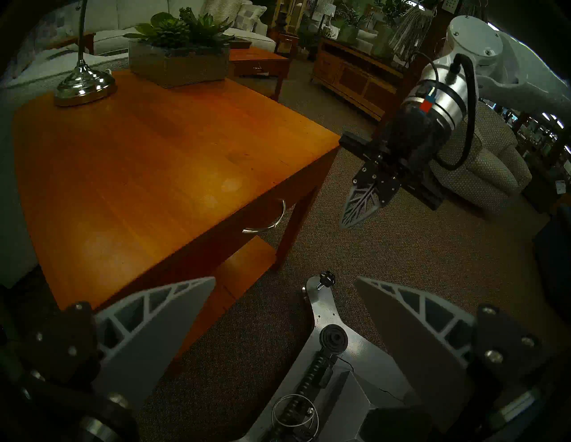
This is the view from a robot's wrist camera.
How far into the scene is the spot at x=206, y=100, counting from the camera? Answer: 45.6 centimeters
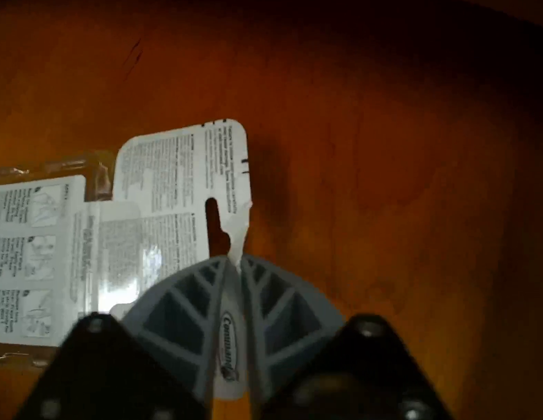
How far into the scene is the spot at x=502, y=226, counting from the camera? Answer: 14.4 centimeters
